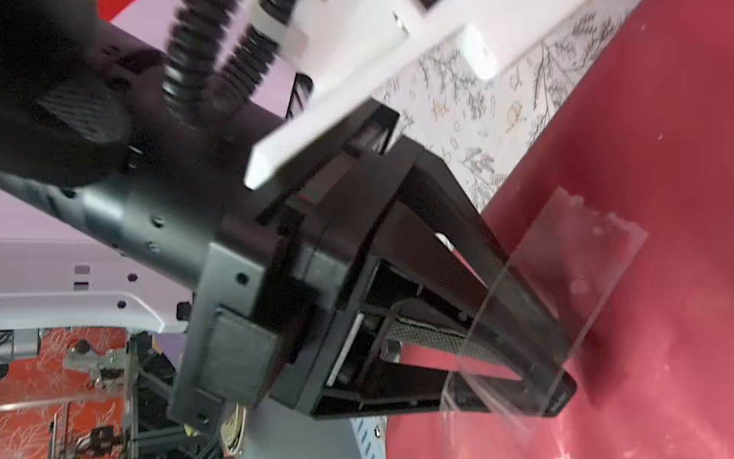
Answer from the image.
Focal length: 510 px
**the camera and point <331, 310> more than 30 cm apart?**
no

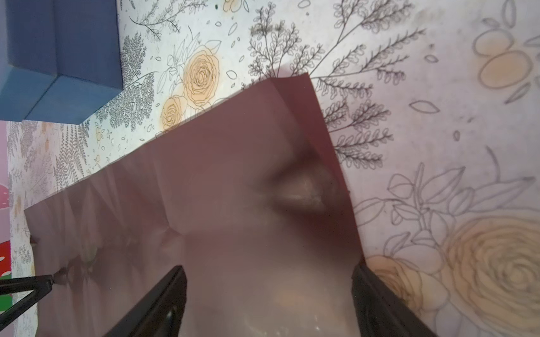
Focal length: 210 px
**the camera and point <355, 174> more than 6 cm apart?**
yes

